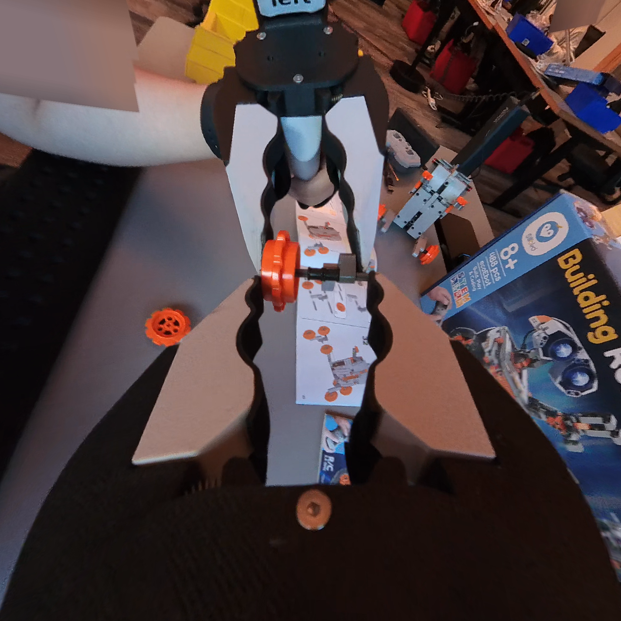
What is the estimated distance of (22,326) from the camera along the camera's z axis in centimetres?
25.0

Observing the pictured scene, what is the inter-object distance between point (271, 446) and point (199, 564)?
0.269 metres

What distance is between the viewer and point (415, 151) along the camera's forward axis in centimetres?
64.8

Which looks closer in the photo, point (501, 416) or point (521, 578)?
point (521, 578)

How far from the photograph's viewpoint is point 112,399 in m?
0.268

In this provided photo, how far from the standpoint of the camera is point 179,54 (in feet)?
1.697

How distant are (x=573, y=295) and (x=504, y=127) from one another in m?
0.508

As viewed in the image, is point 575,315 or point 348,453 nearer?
point 575,315

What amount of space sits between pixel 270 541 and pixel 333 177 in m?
0.187

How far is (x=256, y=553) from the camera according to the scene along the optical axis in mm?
47

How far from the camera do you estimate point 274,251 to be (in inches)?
5.31

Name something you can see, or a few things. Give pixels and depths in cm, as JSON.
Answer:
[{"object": "orange wheel", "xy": [279, 273], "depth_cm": 13.3}, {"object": "bench", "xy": [179, 239], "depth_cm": 36.0}, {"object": "black axle", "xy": [322, 274], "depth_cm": 14.6}]

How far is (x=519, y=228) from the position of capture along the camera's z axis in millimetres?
326

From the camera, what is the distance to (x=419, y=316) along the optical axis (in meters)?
0.102

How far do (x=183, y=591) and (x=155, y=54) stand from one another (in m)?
0.693

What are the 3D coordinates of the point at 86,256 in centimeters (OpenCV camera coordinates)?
(-21.8, -5.5, 29.6)

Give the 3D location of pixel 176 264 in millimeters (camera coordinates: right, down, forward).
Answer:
(-153, -55, 345)

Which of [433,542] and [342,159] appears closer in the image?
[433,542]
